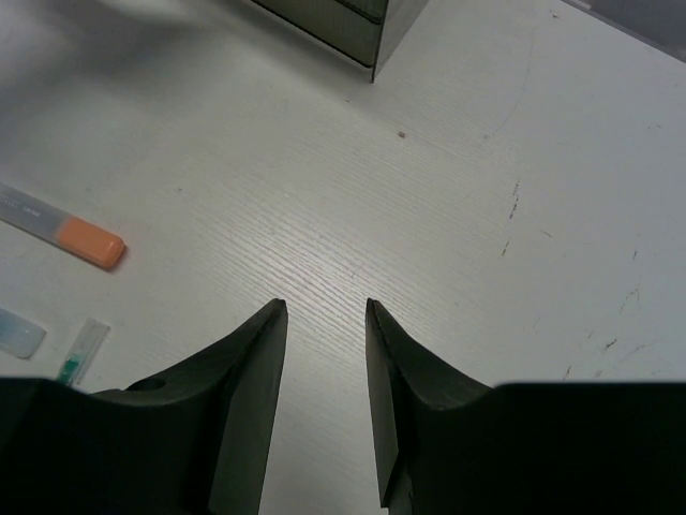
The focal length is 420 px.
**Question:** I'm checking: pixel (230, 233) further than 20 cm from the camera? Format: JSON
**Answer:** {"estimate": true}

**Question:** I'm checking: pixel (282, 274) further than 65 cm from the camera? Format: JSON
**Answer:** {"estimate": false}

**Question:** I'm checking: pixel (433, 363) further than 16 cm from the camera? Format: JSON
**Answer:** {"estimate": false}

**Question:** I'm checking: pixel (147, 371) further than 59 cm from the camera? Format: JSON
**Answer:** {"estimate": false}

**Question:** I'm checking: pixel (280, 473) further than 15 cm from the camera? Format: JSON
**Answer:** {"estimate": true}

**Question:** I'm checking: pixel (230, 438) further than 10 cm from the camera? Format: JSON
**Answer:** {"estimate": false}

